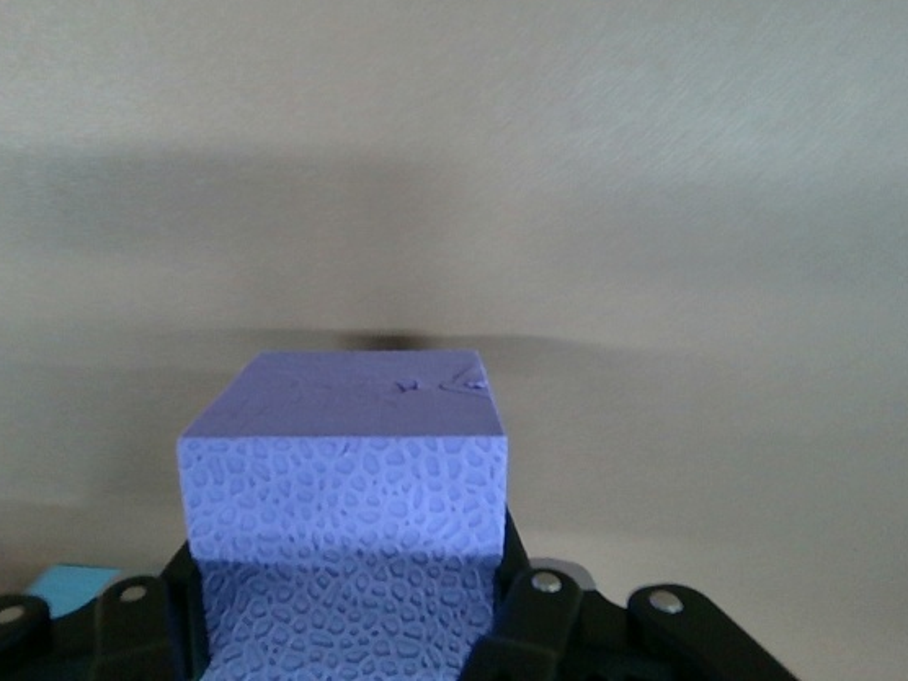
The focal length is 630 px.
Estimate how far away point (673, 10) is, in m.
0.175
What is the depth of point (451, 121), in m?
0.185
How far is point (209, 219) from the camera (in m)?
0.195
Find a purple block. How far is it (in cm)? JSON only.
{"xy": [343, 472], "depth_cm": 12.1}
